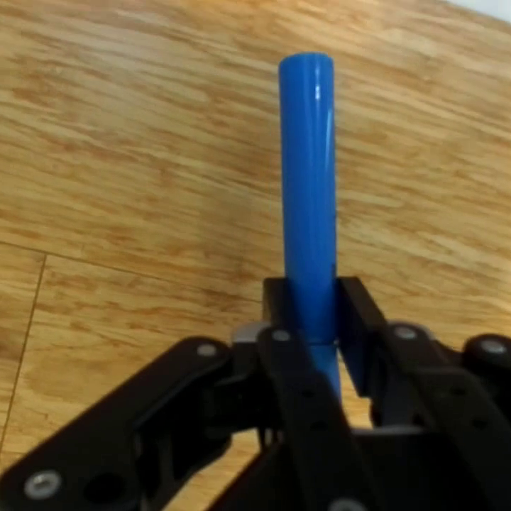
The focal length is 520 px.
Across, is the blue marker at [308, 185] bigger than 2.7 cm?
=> No
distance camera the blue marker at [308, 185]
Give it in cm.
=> 15.8 cm
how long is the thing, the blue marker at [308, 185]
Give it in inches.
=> 3.6 in
